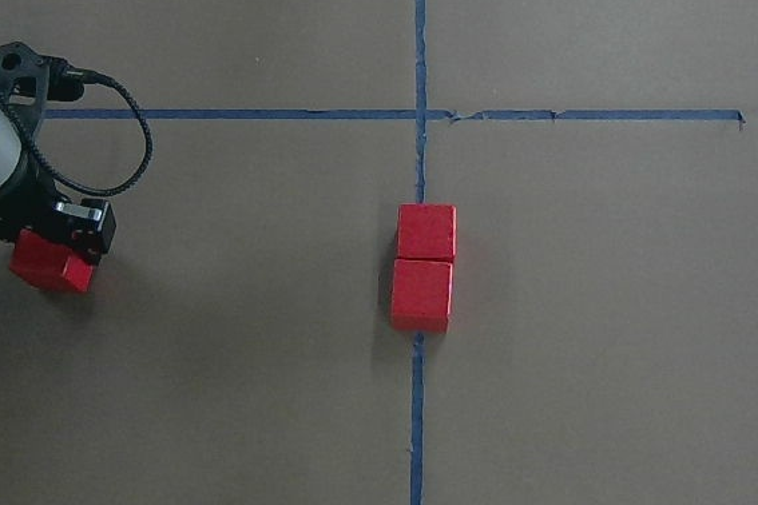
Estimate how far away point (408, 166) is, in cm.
88.0
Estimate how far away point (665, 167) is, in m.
0.885
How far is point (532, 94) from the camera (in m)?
0.904
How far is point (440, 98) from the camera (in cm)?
90.2
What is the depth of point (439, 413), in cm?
79.5
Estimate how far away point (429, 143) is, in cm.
89.1
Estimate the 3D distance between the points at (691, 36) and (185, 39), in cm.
50.4
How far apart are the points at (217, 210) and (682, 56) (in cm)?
47.5
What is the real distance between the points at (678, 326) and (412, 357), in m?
0.236
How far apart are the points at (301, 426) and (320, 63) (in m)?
0.355
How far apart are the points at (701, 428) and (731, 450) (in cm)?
3.1
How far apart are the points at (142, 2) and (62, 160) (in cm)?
18.5
